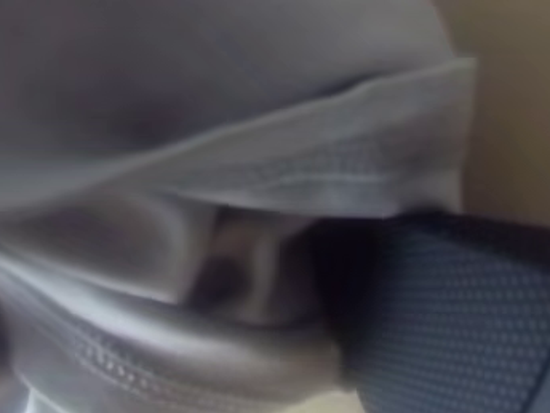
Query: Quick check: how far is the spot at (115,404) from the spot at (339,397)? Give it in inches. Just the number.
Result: 2.0
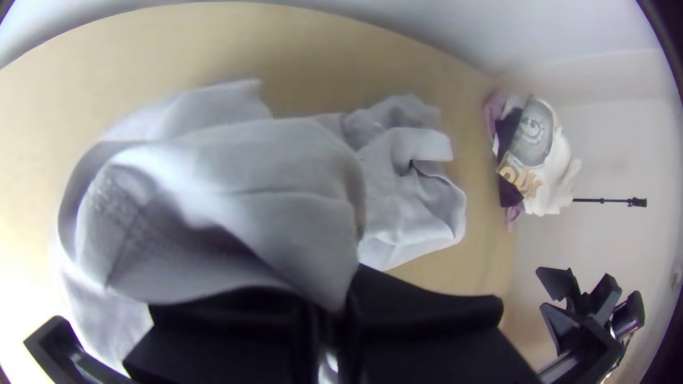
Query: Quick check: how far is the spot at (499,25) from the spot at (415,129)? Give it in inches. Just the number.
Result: 19.4
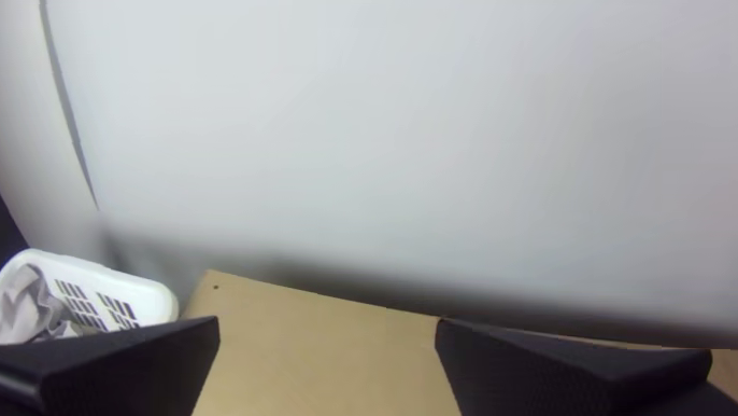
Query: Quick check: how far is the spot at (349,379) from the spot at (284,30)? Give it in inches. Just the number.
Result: 15.4
